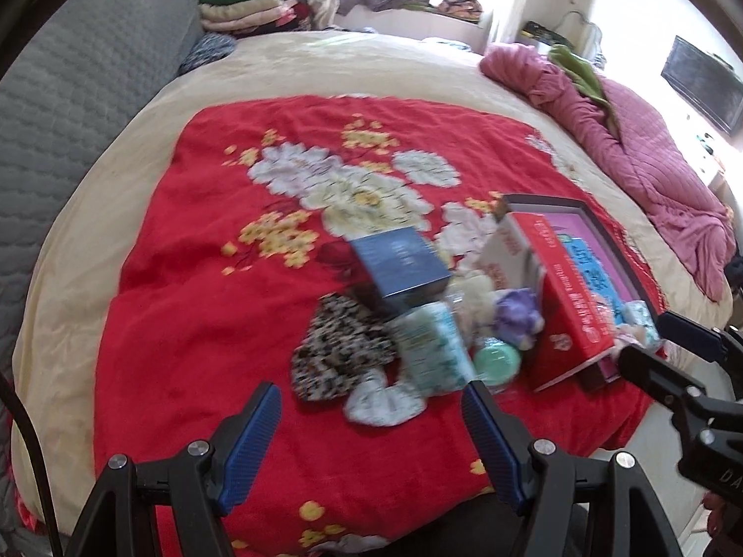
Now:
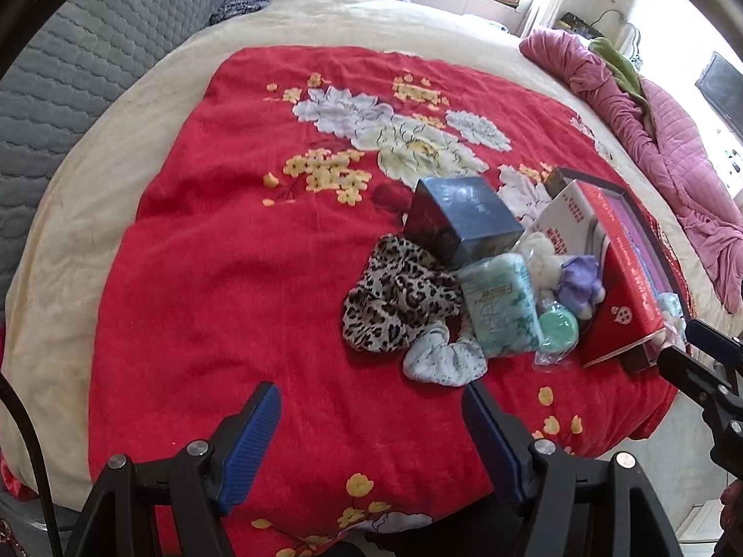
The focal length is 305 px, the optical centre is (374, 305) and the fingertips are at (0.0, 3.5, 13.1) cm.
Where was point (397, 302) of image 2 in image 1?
[331, 358]
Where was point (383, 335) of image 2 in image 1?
[322, 386]
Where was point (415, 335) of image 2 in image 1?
[350, 384]
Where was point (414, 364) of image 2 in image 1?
[352, 409]
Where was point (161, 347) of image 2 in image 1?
[147, 402]
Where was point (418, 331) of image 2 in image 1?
[352, 380]
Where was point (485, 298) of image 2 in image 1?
[413, 345]
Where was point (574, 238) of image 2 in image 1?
[513, 270]
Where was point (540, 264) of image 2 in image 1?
[475, 303]
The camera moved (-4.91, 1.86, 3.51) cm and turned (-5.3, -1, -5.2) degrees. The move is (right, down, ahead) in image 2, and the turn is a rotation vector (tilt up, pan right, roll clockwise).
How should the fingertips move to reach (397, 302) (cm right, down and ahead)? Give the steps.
Same point in image 1: (331, 358)
Lens distortion: small
With the camera's turn undone = (331, 358) rotated by (5.3, 1, 5.2) degrees = (334, 325)
Disparity in x = 334 - 397 = -63 px
Pixels from centre = 334 - 374 = -40 px
Depth = (focal length * move right - pixels from centre * move ahead) / disparity = (305 * (-4.91) - (-40) * 3.51) / (-63) = (-1497.55 - (-140.4)) / (-63) = -1357.15 / (-63) = 21.5 cm
Right of the camera = (x - centre x) * depth / focal length = (397 - 374) * 21.5 / 305 = 1.6 cm
Down from the camera = (y - centre y) * depth / focal length = (302 - 305) * 21.5 / 305 = -0.2 cm
From the fingertips = (right, down, depth) - fingertips = (1.6, -0.2, 21.5) - (0.0, 3.5, 13.1) = (1.6, -3.7, 8.4) cm
If I closed now, would that point be between the fingertips? no
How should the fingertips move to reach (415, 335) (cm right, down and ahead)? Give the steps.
Same point in image 1: (350, 384)
Lens distortion: small
With the camera's turn undone = (350, 384) rotated by (5.3, 1, 5.2) degrees = (350, 352)
Disparity in x = 350 - 415 = -65 px
Pixels from centre = 350 - 374 = -24 px
Depth = (focal length * move right - pixels from centre * move ahead) / disparity = (305 * (-4.91) - (-24) * 3.51) / (-65) = (-1497.55 - (-84.24)) / (-65) = -1413.31 / (-65) = 21.7 cm
Right of the camera = (x - centre x) * depth / focal length = (415 - 374) * 21.7 / 305 = 2.9 cm
Down from the camera = (y - centre y) * depth / focal length = (335 - 305) * 21.7 / 305 = 2.1 cm
From the fingertips = (right, down, depth) - fingertips = (2.9, 2.1, 21.7) - (0.0, 3.5, 13.1) = (2.9, -1.4, 8.6) cm
If I closed now, would that point be between the fingertips? no
